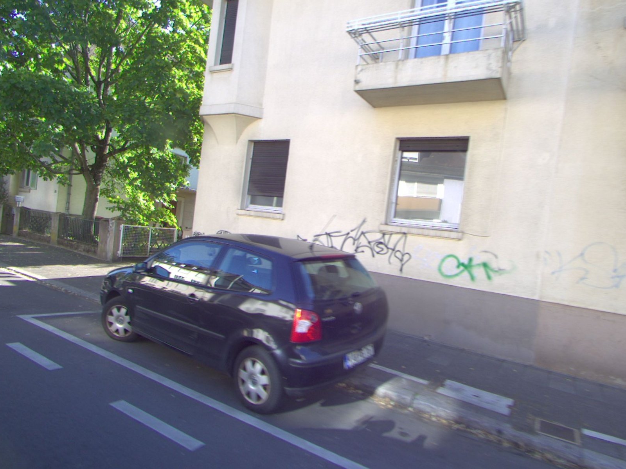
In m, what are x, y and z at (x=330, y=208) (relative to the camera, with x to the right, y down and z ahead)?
(0.34, -0.48, 7.58)

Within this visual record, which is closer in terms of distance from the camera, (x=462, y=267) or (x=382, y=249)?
(x=462, y=267)

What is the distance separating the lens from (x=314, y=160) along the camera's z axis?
7.85 m

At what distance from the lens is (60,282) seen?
27.2ft

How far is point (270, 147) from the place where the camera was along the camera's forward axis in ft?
28.5

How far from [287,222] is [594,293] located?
17.9ft

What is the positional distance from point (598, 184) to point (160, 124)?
8.54 m

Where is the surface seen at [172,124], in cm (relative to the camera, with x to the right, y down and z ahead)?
(-323, -243, 919)

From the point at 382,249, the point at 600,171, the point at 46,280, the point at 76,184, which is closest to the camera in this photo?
the point at 600,171

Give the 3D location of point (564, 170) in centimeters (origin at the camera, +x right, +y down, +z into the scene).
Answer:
(364, -89, 540)

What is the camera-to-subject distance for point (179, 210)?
2180cm

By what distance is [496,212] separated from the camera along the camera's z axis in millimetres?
5891

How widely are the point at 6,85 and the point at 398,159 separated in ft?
25.9

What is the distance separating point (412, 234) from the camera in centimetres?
655

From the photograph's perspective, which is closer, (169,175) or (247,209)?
(247,209)

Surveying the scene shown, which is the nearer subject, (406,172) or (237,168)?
(237,168)

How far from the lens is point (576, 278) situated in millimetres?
5263

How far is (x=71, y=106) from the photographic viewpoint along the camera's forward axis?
30.5 ft

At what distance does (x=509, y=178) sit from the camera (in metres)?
5.80

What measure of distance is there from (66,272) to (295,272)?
27.1ft

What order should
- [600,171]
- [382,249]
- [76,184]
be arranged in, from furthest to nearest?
[76,184] → [382,249] → [600,171]

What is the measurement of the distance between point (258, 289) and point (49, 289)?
539cm

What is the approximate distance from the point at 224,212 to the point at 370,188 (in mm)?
3745
